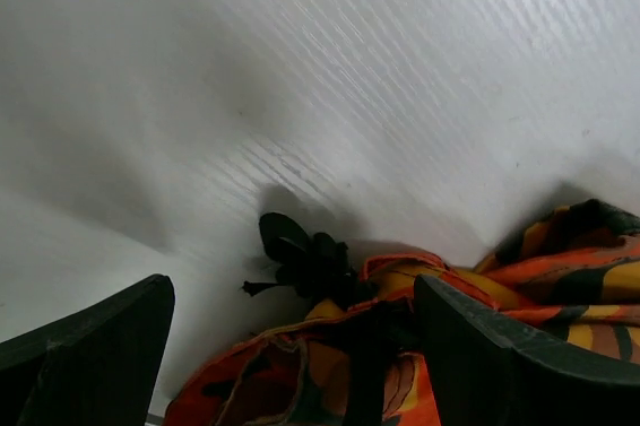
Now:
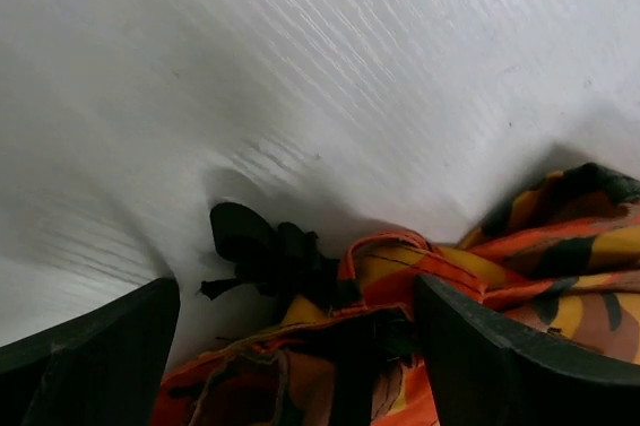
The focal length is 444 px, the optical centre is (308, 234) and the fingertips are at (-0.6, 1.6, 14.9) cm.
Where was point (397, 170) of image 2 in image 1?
[417, 199]
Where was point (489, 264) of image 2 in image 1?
[503, 289]
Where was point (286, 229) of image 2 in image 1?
[321, 239]
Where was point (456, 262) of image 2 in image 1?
[470, 281]
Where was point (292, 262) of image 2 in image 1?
[325, 263]
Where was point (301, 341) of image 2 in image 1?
[323, 337]
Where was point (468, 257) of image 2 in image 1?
[483, 280]
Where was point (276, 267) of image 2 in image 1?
[311, 273]
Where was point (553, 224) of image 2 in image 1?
[559, 253]
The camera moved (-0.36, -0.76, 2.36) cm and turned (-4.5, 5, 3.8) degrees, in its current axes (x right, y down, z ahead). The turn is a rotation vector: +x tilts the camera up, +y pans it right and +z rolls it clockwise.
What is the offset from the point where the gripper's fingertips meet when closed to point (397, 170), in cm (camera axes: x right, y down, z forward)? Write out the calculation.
Same point in image 1: (417, 199)
Lens distortion: small
With the camera's turn undone = (417, 199) rotated by (4.5, -5, -3.8) degrees = (374, 159)
Shift in x = 374 − 397 = -23 px
Pixels from centre = 374 − 308 = 66 px
Depth = (focal length × move right − pixels from centre × move ahead) / shift = (444 × (-0.36) − 66 × 2.36) / (-23) = (-159.84 − 155.76) / (-23) = -315.6 / (-23) = 13.7 cm
Right of the camera = (x − centre x) × depth / focal length = (397 − 308) × 13.7 / 444 = 2.7 cm
Down from the camera = (y − centre y) × depth / focal length = (170 − 234) × 13.7 / 444 = -2.0 cm
From the fingertips = (right, down, depth) − fingertips = (2.7, -2.0, 13.7) − (-0.6, 1.6, 14.9) = (3.3, -3.6, -1.2) cm
Between the fingers? no
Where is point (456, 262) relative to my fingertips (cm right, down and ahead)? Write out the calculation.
Same point in image 1: (470, 281)
Lens distortion: small
With the camera's turn undone = (470, 281) rotated by (4.5, -5, -3.8) degrees = (428, 236)
Shift in x = 428 − 456 = -28 px
Pixels from centre = 428 − 308 = 120 px
Depth = (focal length × move right − pixels from centre × move ahead) / shift = (444 × (-0.36) − 120 × 2.36) / (-28) = (-159.84 − 283.2) / (-28) = -443.04 / (-28) = 15.8 cm
Right of the camera = (x − centre x) × depth / focal length = (456 − 308) × 15.8 / 444 = 5.3 cm
Down from the camera = (y − centre y) × depth / focal length = (262 − 234) × 15.8 / 444 = 1.0 cm
From the fingertips = (right, down, depth) − fingertips = (5.3, 1.0, 15.8) − (-0.6, 1.6, 14.9) = (5.9, -0.6, 0.9) cm
Between the fingers? no
